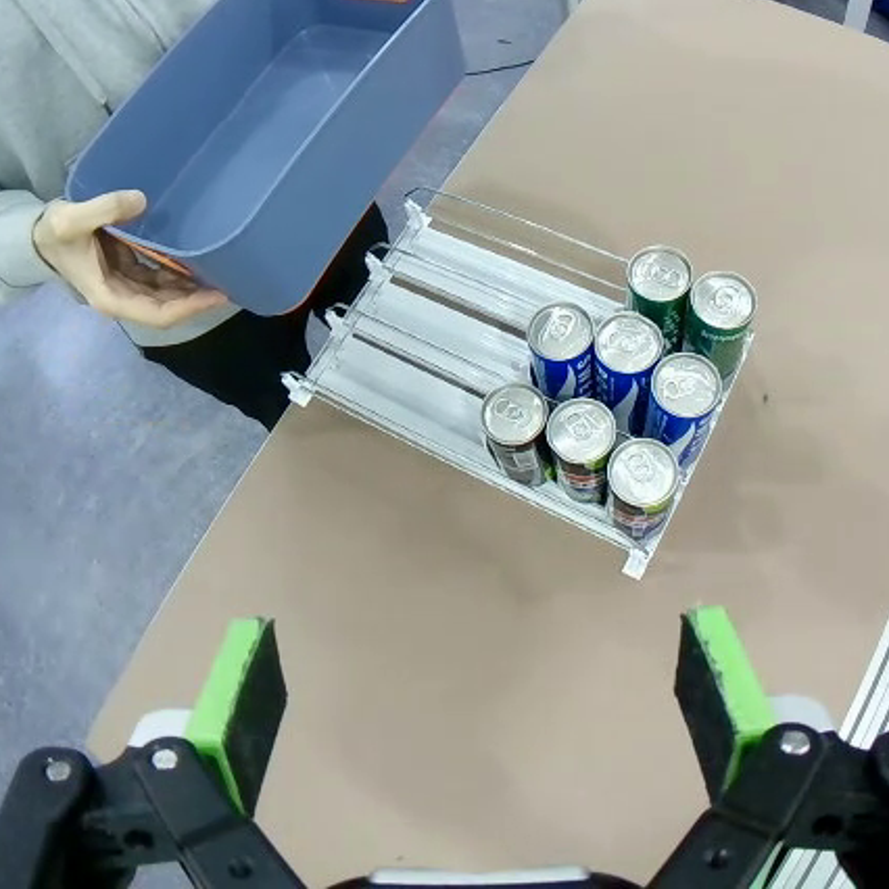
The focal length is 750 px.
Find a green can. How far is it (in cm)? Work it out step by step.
Location: (721, 314)
Edges: (688, 314), (748, 333)
Span in the image = √((748 - 688)² + (333 - 314)²) = 63 px
True span ≈ 4.9 cm
Depth = focal length · true span / span in the image = 750 · 4.9 / 63 = 58.3 cm
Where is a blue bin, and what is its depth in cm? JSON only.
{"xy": [266, 128], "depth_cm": 56.2}
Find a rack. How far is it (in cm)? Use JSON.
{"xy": [428, 337], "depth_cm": 73.5}
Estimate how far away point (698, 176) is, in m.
0.770
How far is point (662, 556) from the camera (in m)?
0.623
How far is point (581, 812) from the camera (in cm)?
54.7
